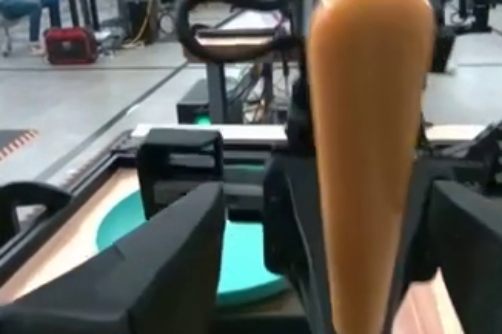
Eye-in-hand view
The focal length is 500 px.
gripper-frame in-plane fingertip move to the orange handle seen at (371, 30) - 3 millimetres right, 42 millimetres up
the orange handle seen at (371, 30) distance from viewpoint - 77 millimetres
